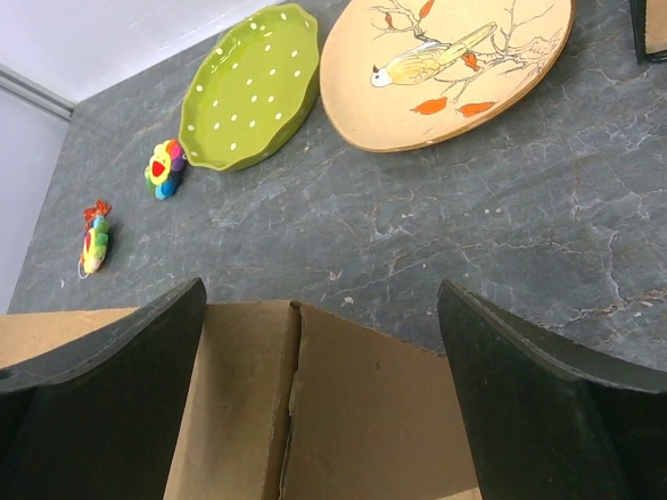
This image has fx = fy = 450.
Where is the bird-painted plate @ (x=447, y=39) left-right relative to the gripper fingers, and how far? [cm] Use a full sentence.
The TCP must translate sideways to align with the bird-painted plate @ (x=447, y=39), by 9.7 centimetres right.
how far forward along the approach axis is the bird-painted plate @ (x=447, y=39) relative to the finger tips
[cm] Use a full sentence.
The approach-axis offset between the TCP and the bird-painted plate @ (x=447, y=39) is 25.6 centimetres.
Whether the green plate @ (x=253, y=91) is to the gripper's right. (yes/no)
No.
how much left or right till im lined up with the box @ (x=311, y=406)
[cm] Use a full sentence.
The off-center distance of the box @ (x=311, y=406) from the gripper centerline is 0.3 centimetres left.
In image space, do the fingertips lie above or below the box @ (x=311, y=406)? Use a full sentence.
In the camera image, the fingertips are above the box @ (x=311, y=406).
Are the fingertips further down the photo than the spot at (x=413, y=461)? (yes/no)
No.
